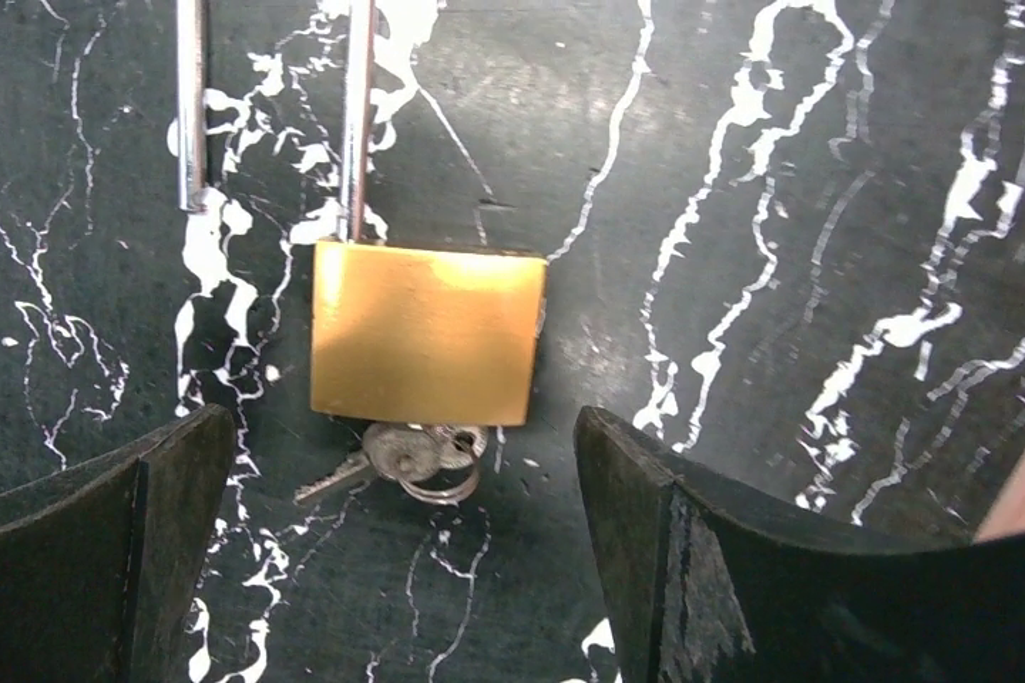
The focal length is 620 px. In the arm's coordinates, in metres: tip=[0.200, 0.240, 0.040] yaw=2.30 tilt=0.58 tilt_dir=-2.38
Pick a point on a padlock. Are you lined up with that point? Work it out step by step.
Padlock: at (426, 313)
Going straight down, the gripper lands at: (403, 404)
Gap right in the picture ~ 0.006 m
Gap up in the picture ~ 0.024 m
Picture right, in the arm's axes = (cos(yaw), sin(yaw)) = (cos(2.30), sin(2.30)) = (-0.666, 0.746)
Picture up, in the arm's axes = (-sin(yaw), cos(yaw)) = (-0.746, -0.666)
Move = gap right * picture right + gap up * picture up = 0.006 * (-0.666, 0.746) + 0.024 * (-0.746, -0.666) = (-0.022, -0.012) m
New position = tip + move = (0.200, 0.240) + (-0.022, -0.012) = (0.178, 0.228) m
Length of the move = sqrt((-0.022)**2 + (-0.012)**2) = 0.025 m
Lined up (within 0.02 m)? 0.025 >= 0.02, so no
